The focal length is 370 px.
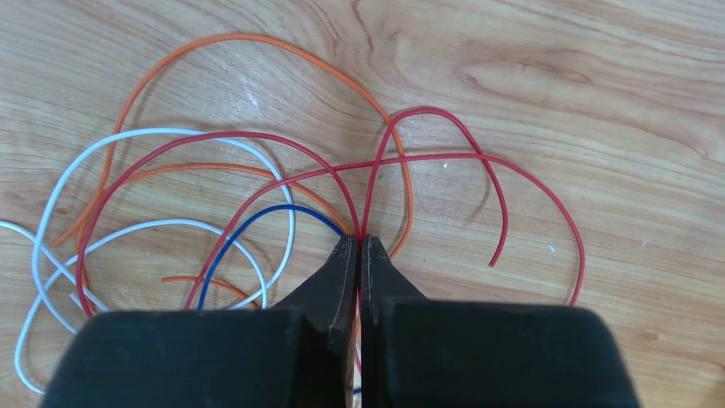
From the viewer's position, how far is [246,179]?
0.464 feet

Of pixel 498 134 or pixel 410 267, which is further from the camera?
pixel 410 267

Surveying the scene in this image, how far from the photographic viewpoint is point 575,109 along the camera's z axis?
13.6 cm

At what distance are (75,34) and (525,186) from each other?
17.1 cm

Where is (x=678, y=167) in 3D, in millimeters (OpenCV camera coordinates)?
(131, -14, 147)

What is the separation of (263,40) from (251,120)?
0.028 meters

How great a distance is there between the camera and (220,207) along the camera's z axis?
145 mm

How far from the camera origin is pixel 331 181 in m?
0.143

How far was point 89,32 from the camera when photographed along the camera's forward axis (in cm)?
11.9

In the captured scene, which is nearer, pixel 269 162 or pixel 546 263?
pixel 269 162

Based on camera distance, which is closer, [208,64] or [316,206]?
[208,64]

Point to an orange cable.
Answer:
(255,38)

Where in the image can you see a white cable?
(170, 131)

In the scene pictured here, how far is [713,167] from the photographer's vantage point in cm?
14.8

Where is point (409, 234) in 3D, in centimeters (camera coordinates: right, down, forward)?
(2.2, 1.3, 15.4)

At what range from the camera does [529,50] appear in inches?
5.01

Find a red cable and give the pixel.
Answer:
[476,156]

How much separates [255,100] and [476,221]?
0.100m

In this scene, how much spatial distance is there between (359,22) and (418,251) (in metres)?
0.093

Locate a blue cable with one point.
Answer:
[281,207]

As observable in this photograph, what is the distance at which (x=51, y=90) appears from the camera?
12.6 centimetres
